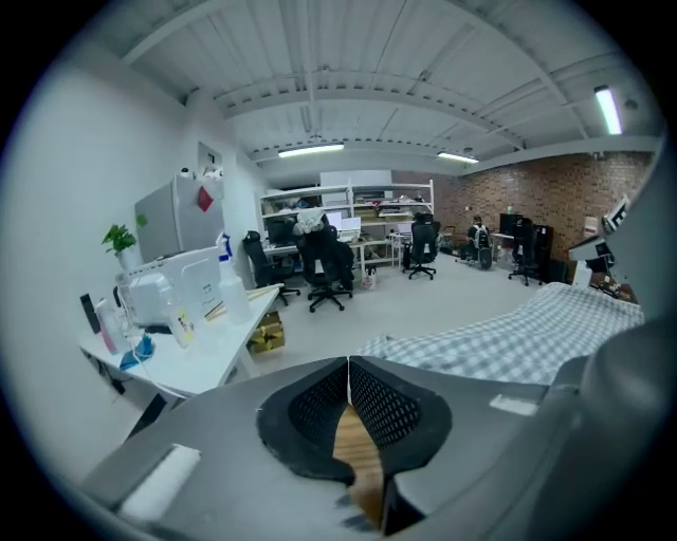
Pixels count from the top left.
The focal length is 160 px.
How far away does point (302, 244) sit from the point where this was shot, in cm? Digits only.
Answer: 176.5
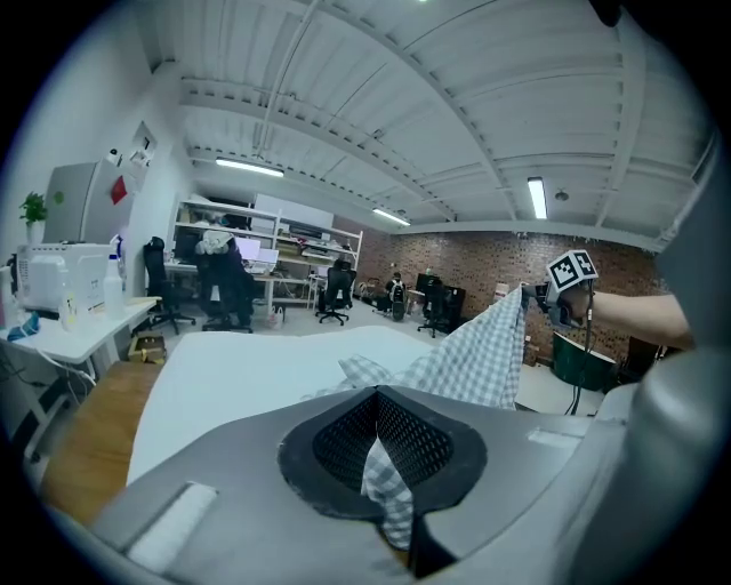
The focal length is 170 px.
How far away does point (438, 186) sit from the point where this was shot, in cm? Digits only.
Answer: 281.1
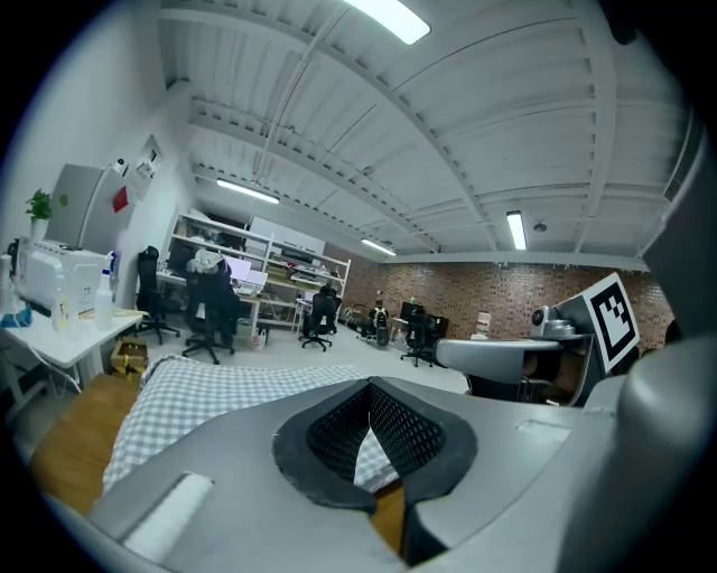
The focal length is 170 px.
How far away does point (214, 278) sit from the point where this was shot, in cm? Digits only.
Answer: 139.5
